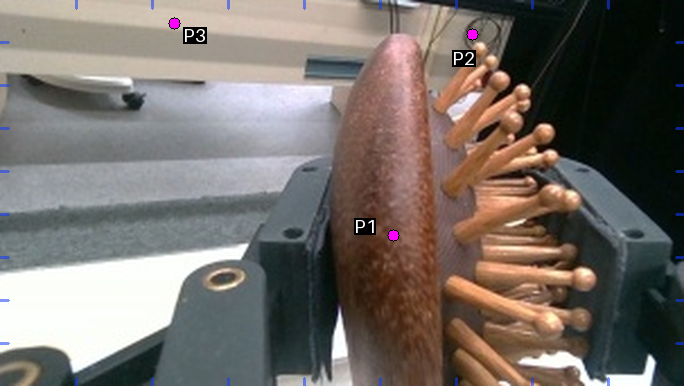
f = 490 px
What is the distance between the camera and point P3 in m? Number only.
1.19
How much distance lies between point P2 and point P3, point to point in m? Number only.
0.86
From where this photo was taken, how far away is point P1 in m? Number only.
0.07
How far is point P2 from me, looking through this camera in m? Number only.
1.48
